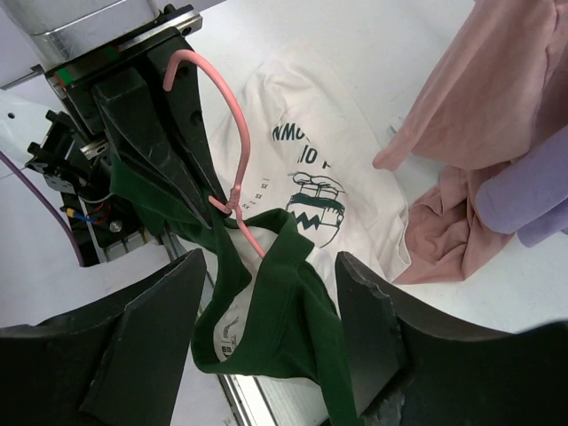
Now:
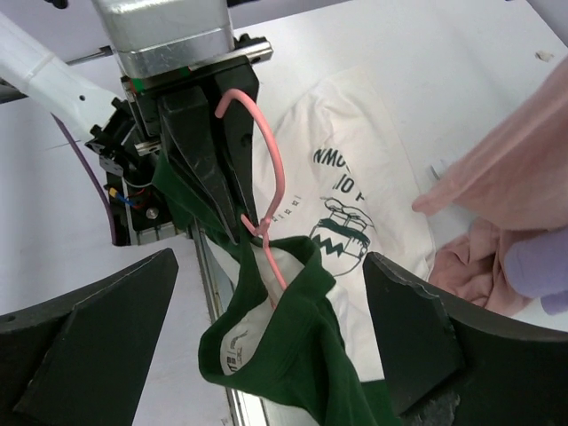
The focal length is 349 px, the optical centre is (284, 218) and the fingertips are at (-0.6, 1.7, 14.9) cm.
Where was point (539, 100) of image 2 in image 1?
[472, 22]
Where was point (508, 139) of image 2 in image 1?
[450, 72]
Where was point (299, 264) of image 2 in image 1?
[274, 235]
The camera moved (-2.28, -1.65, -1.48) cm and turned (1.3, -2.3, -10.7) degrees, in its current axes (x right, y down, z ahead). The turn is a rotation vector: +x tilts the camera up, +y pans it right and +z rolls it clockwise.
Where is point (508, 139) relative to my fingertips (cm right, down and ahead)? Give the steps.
In image 1: (450, 72)
Lens distortion: small
Corrected for the turn = (450, 72) rotated by (-1.3, 2.3, 10.7) degrees = (490, 113)
Parallax in y = 113 - 139 = -26 px
Pixels from centre = 113 - 218 = -105 px
Depth = (focal length * move down - pixels from centre * move ahead) / parallax = (349 * (-1.65) - (-105) * (-1.48)) / (-26) = (-575.85 - 155.4) / (-26) = -731.25 / (-26) = 28.1 cm
Right of the camera ~ 18.3 cm
Down from the camera ~ -6.4 cm
Offset = (right, down, depth) - fingertips = (18.3, -6.4, 28.1) - (-0.6, 1.7, 14.9) = (18.9, -8.1, 13.2) cm
Would the fingertips close on that exact spot? no
